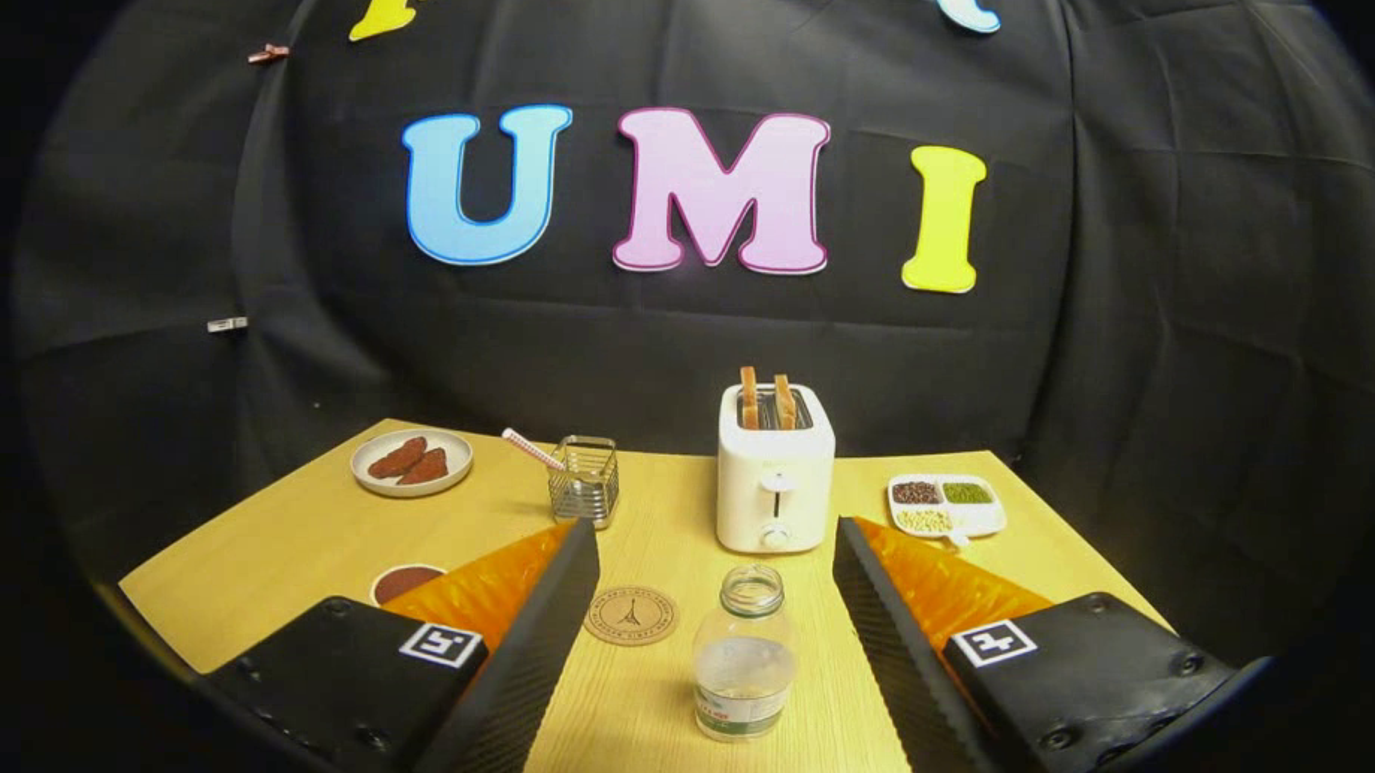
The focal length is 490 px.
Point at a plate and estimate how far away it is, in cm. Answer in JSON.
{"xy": [458, 453], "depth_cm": 66.4}
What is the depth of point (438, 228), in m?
0.753
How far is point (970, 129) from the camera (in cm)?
77.5
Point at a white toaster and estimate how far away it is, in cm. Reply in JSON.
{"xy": [777, 461], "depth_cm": 47.7}
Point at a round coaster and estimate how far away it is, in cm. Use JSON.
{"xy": [631, 613], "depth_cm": 38.8}
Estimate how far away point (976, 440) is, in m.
0.898
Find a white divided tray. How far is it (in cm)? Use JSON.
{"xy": [957, 521], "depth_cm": 53.2}
